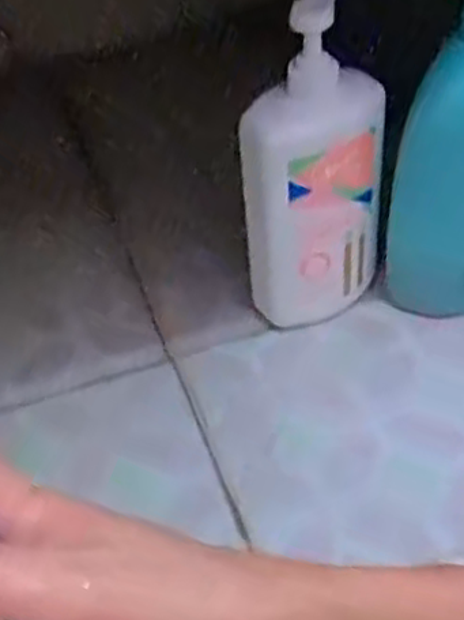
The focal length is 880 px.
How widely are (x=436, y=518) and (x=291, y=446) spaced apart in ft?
0.376

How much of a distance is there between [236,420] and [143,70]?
249 millimetres

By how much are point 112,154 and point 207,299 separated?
136 millimetres

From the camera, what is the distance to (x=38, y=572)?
22.7cm

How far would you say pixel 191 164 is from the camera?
0.644 meters

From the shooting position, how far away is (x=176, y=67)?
0.591m

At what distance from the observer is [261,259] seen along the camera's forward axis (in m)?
0.688

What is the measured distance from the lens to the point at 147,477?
64.9 cm

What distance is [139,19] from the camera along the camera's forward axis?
0.569 meters

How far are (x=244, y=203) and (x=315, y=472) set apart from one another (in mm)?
202

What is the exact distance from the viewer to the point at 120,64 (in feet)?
1.967

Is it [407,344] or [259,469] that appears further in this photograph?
[407,344]

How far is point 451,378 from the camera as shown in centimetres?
66.7

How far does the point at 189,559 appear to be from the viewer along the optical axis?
0.803 feet

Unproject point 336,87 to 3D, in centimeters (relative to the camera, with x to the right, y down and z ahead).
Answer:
(7.1, -14.7, 60.7)

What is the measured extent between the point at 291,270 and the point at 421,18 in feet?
0.657

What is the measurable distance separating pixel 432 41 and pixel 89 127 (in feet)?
0.803

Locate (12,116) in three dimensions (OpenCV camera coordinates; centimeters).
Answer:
(-15.2, -13.3, 64.2)

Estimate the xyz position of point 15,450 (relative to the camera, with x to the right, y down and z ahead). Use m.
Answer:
(-0.164, 0.108, 0.672)

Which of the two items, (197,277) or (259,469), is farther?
(197,277)
